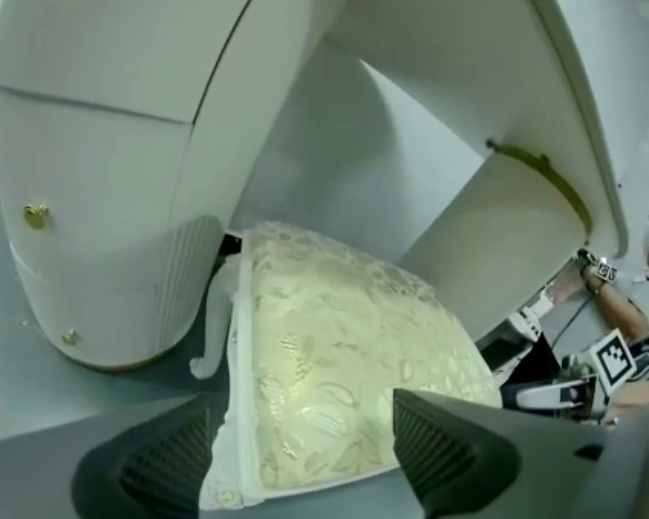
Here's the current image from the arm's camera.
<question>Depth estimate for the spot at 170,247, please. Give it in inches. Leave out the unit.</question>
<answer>9.4</answer>
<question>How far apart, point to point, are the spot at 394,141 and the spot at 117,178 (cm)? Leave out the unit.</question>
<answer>71.1</answer>
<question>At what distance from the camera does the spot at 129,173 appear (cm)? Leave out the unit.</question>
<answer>16.3</answer>
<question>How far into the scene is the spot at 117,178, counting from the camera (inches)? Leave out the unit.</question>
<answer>6.2</answer>
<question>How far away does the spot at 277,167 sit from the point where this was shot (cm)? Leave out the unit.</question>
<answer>67.4</answer>
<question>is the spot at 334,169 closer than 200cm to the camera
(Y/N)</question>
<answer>Y</answer>
